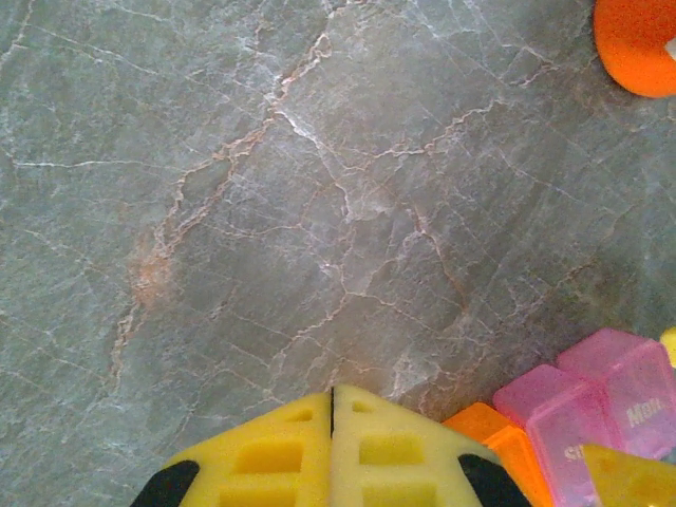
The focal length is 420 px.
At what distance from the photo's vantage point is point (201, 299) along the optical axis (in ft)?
0.405

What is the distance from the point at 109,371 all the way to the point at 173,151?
66 mm

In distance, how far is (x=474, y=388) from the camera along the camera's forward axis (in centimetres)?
14.8

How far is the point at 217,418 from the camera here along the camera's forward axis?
128 mm

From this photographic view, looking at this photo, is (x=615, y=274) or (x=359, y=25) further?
(x=615, y=274)

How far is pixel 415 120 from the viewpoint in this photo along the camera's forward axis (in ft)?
0.437

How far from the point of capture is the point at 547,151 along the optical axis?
0.145 m

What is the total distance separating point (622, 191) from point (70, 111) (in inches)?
7.28

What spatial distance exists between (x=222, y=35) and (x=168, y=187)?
46 millimetres

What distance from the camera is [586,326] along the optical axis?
0.156 metres

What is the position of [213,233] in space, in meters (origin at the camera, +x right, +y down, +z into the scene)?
(-0.035, -0.006, 0.123)

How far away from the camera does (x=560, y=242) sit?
15.0 centimetres

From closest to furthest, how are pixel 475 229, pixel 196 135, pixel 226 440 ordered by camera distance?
pixel 226 440 < pixel 196 135 < pixel 475 229

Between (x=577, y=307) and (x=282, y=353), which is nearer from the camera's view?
(x=282, y=353)

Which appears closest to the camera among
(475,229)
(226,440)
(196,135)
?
(226,440)

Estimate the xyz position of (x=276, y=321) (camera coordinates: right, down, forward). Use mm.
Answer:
(-18, 21, 129)

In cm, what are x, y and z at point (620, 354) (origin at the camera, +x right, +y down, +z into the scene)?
(9.7, 3.4, 13.9)

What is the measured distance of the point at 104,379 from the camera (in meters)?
0.120

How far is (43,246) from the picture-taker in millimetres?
113

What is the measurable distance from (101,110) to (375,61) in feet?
0.265

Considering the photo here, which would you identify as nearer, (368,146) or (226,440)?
(226,440)

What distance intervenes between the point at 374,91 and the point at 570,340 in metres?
0.116

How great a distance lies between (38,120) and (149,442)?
0.315 ft
